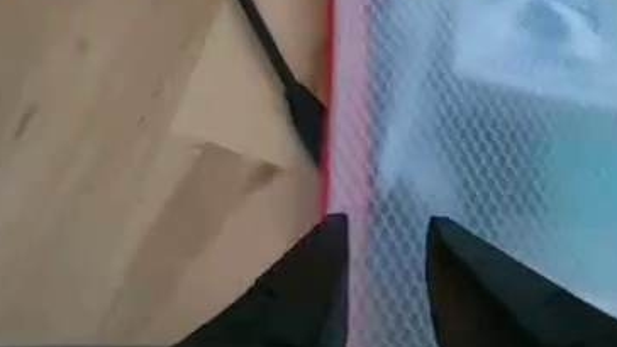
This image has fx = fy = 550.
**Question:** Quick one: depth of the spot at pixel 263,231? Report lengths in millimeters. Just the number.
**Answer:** 179

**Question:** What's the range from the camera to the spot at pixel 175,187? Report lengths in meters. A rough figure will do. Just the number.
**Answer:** 0.18

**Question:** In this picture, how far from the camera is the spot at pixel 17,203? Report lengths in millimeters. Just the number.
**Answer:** 163

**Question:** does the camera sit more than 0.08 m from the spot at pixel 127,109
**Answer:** yep

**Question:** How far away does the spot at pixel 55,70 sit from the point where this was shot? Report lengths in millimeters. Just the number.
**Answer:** 176

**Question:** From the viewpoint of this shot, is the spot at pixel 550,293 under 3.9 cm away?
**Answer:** nope

